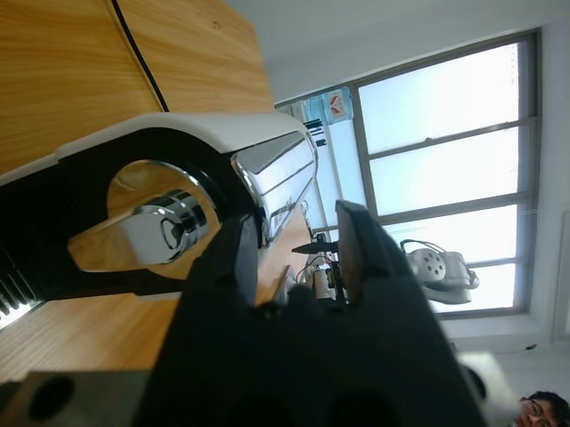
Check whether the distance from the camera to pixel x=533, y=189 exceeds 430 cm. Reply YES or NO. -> NO
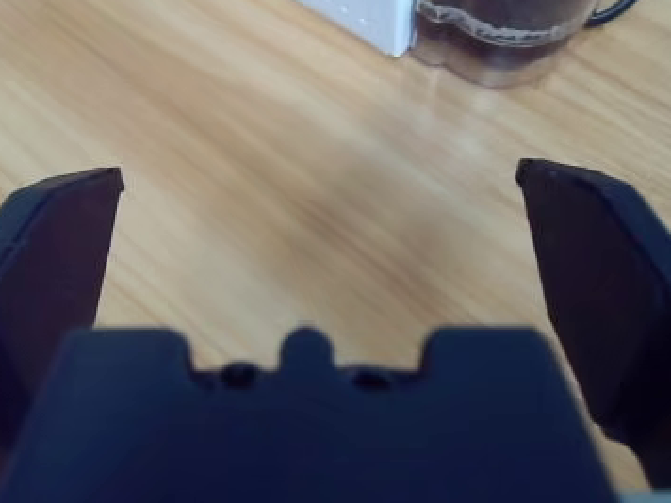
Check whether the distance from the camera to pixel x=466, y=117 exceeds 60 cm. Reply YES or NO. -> NO
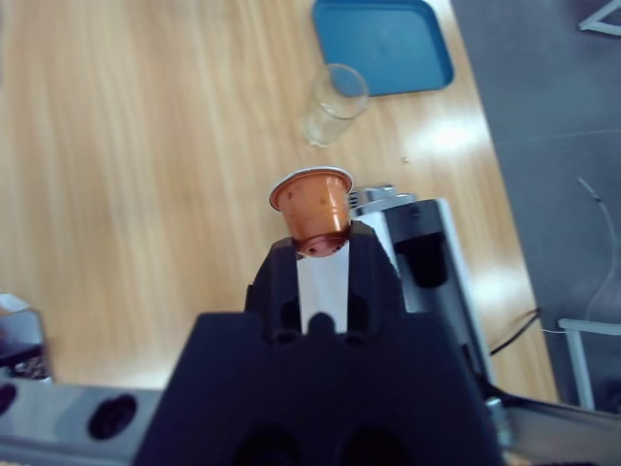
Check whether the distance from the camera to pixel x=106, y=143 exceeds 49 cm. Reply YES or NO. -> NO
